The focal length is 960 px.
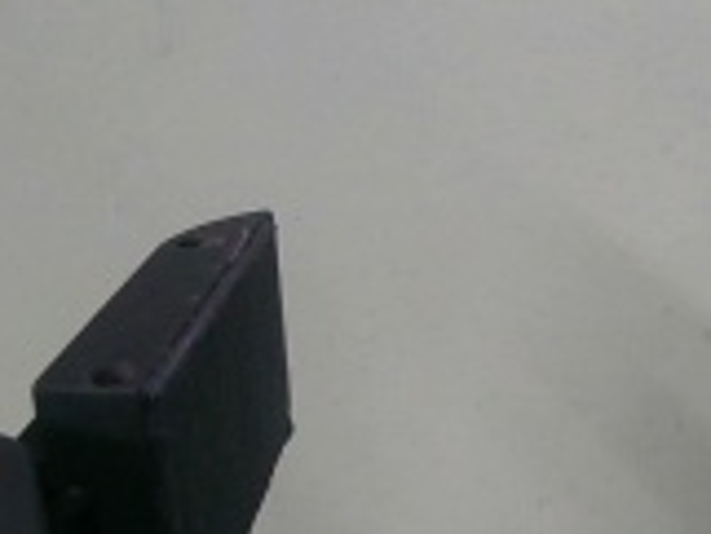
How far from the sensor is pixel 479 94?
20.0 centimetres

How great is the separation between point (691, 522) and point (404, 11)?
0.136 meters

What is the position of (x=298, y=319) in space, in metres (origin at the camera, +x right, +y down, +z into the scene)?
(-0.010, 0.010, 0.190)

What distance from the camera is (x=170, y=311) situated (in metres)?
0.087

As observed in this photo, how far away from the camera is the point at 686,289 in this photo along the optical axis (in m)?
0.157

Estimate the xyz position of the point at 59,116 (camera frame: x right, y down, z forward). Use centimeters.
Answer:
(-7.3, -3.8, 25.7)

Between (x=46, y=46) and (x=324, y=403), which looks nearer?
(x=324, y=403)

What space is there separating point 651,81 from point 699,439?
0.075 metres

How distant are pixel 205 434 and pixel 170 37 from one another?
0.190 metres

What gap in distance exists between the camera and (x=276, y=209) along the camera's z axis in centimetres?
20.8

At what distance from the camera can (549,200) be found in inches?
7.04

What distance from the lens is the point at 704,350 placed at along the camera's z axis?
0.149 metres

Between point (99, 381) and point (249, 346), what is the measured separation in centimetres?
2.1

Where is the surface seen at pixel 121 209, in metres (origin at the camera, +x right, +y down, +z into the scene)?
(-0.052, -0.013, 0.229)

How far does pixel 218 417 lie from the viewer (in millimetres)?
87

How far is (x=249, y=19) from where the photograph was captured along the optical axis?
246 mm

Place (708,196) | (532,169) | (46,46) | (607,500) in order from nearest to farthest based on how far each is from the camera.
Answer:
(607,500) < (708,196) < (532,169) < (46,46)

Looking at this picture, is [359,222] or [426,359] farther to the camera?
[359,222]

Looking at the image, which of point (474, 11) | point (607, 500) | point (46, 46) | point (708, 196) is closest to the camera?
point (607, 500)

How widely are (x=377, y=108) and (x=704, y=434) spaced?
0.340 ft

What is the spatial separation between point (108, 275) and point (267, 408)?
0.126m

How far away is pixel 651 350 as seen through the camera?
154 mm

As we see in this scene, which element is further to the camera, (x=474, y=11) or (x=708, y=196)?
(x=474, y=11)
